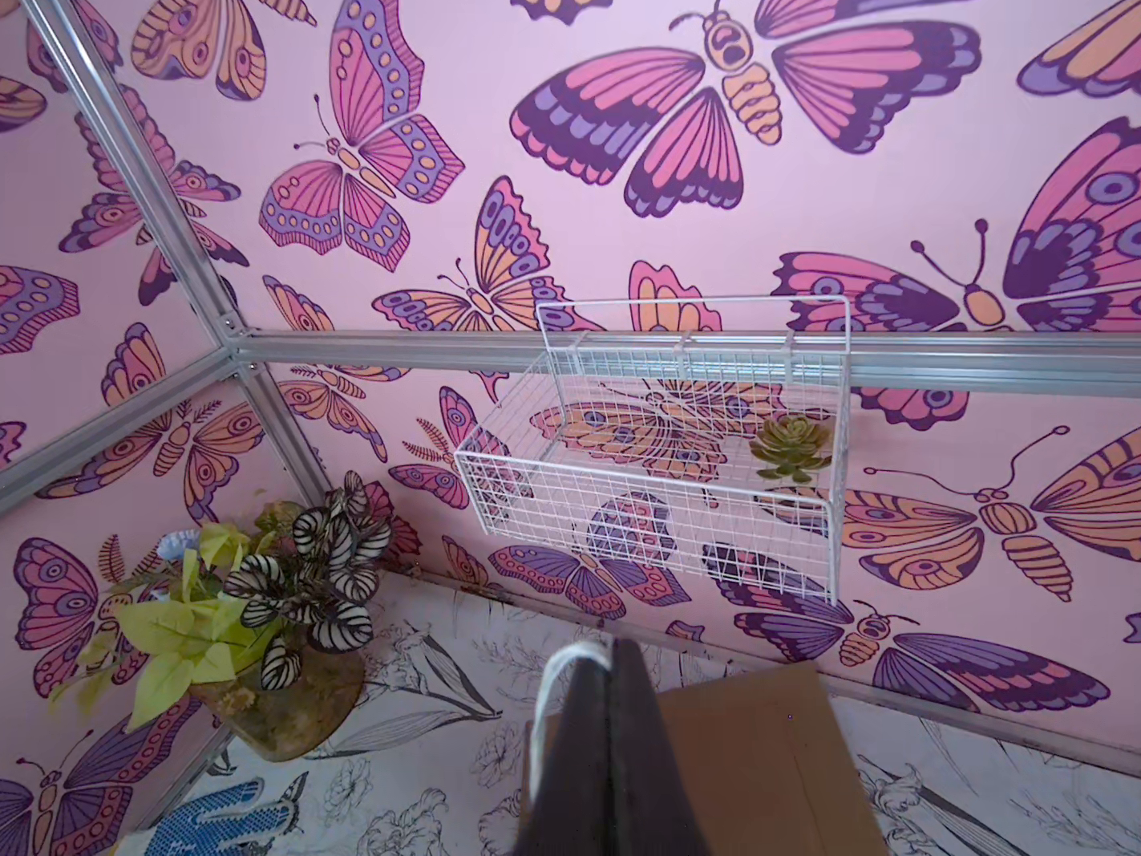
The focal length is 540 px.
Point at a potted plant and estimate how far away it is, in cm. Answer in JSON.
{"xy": [254, 626], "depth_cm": 53.4}
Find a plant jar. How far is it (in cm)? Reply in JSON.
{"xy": [286, 720], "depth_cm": 64.3}
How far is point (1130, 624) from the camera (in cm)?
45.7
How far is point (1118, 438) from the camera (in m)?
0.393
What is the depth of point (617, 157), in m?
0.441
